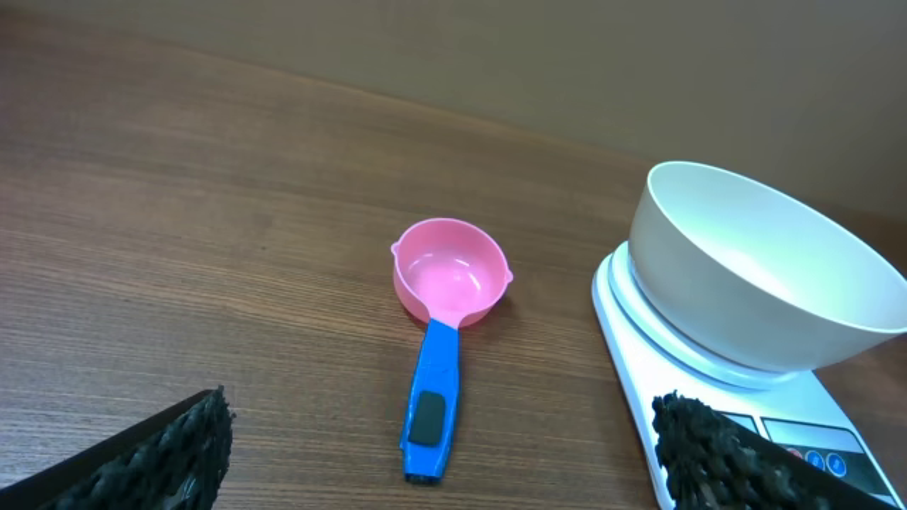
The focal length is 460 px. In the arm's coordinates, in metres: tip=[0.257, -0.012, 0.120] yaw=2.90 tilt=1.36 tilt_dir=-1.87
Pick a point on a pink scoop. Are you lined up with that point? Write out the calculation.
Pink scoop: at (451, 274)
Going straight down, the gripper lands: below the picture
Gap right in the picture ≈ 0.027 m
Gap up in the picture ≈ 0.186 m
Picture right, in the arm's axes = (cos(yaw), sin(yaw)) = (cos(2.90), sin(2.90)) = (-0.971, 0.239)
Picture up, in the arm's axes = (-sin(yaw), cos(yaw)) = (-0.239, -0.971)
Move = gap right × picture right + gap up × picture up = 0.027 × (-0.971, 0.239) + 0.186 × (-0.239, -0.971) = (-0.071, -0.174) m
Goal = tip + move = (0.257, -0.012) + (-0.071, -0.174) = (0.186, -0.186) m
Distance to move = √((-0.071)² + (-0.174)²) = 0.188 m
Lined up (within 0.02 m)? 0.188 ≥ 0.02, so no
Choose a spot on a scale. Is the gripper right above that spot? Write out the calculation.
Scale: at (782, 404)
Going straight down, the gripper lands: below the picture
Gap right in the picture ≈ 0.239 m
Gap up in the picture ≈ 0.111 m
Picture right, in the arm's axes = (cos(yaw), sin(yaw)) = (cos(2.90), sin(2.90)) = (-0.971, 0.239)
Picture up, in the arm's axes = (-sin(yaw), cos(yaw)) = (-0.239, -0.971)
Move = gap right × picture right + gap up × picture up = 0.239 × (-0.971, 0.239) + 0.111 × (-0.239, -0.971) = (-0.259, -0.051) m
Goal = tip + move = (0.257, -0.012) + (-0.259, -0.051) = (-0.002, -0.063) m
Distance to move = √((-0.259)² + (-0.051)²) = 0.264 m
Lined up (within 0.02 m)? 0.264 ≥ 0.02, so no
